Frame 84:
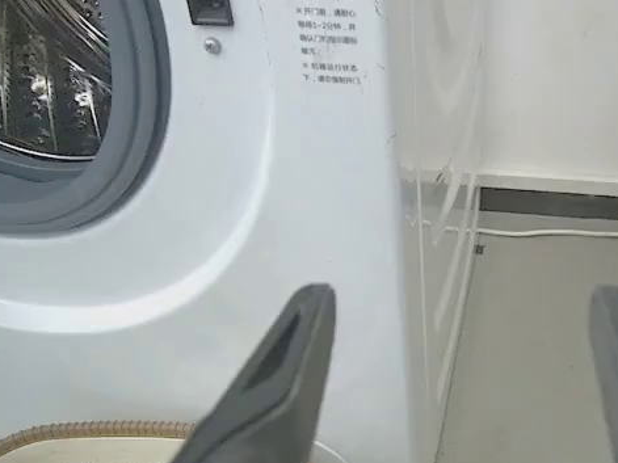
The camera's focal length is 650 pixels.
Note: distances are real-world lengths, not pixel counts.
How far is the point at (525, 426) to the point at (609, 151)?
415 mm
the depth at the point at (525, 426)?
674 mm
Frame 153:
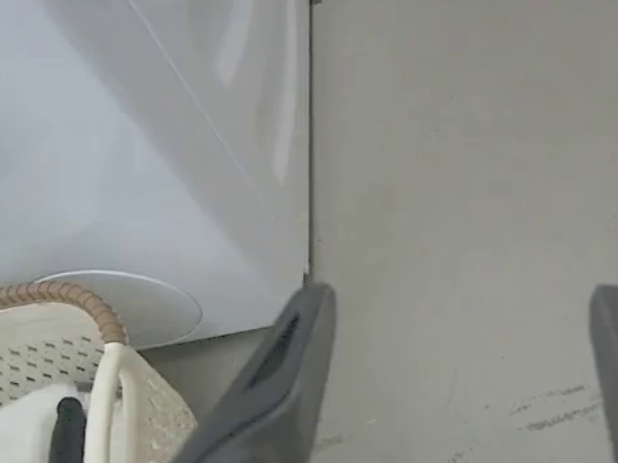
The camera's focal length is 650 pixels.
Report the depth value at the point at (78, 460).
393 mm
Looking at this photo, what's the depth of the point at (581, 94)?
595 mm
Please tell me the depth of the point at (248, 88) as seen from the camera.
534 mm
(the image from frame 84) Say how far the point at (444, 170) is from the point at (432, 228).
61 mm
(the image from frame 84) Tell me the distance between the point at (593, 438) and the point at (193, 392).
428 mm
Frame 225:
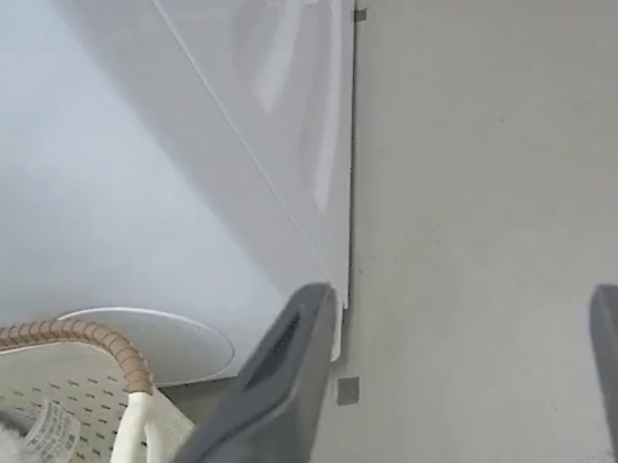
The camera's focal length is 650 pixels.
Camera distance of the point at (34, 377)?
418 mm
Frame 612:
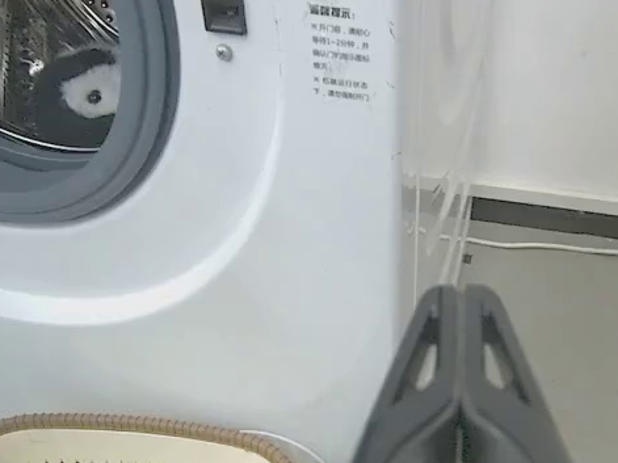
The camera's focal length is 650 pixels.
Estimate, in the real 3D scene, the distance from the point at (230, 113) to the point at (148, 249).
136 mm
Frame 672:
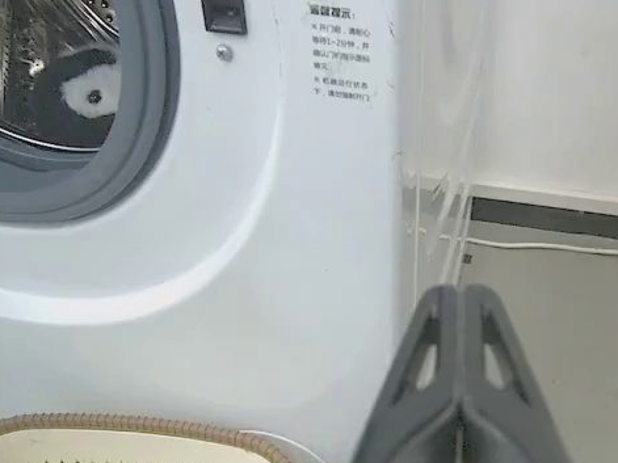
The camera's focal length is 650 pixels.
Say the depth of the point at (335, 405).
502 mm
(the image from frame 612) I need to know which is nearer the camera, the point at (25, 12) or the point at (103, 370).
The point at (103, 370)
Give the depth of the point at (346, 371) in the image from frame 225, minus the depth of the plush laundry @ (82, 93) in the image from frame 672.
-181 mm
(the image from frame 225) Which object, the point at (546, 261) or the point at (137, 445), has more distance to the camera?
The point at (546, 261)
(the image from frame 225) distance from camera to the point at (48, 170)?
326 mm
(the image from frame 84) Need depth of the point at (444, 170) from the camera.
522 mm
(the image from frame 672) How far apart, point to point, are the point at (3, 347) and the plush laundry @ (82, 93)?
245 mm
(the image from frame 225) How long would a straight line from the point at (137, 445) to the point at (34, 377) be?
118 mm
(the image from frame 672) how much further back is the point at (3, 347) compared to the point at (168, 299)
96 mm
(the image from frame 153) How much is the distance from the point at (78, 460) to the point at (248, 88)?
296 mm
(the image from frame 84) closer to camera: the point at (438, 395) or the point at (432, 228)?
The point at (432, 228)
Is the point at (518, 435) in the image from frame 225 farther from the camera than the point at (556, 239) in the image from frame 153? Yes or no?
No
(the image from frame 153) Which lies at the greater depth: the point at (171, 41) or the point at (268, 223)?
The point at (268, 223)
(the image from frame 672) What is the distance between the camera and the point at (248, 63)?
394 mm
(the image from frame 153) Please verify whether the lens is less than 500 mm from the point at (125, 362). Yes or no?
Yes
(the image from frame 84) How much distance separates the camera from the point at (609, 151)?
847 mm
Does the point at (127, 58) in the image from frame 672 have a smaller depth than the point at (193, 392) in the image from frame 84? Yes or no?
Yes
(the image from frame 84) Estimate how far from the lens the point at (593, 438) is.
645 mm
